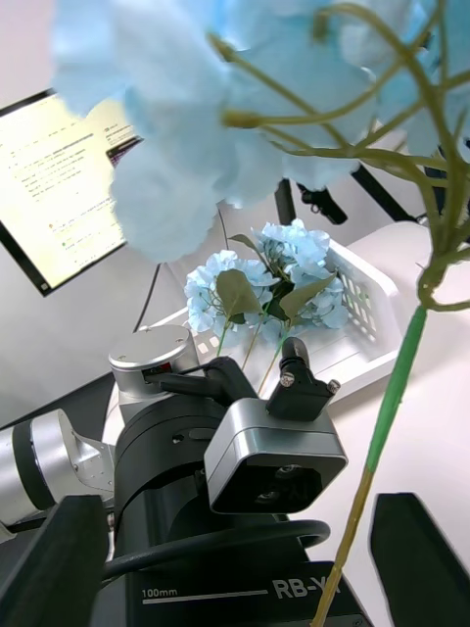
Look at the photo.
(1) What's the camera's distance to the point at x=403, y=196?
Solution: About 2.19 m.
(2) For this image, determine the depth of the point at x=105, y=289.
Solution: The depth is 2.09 m.
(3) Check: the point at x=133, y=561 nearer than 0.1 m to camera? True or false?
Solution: False.
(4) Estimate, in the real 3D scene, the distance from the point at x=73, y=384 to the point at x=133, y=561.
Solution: ~2.44 m
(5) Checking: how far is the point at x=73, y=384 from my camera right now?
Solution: Approximately 2.37 m.
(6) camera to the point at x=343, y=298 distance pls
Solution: 0.62 m or so.
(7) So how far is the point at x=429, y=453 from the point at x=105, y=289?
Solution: It comes to 1.93 m.
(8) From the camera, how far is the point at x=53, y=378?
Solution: That's 2.33 m.
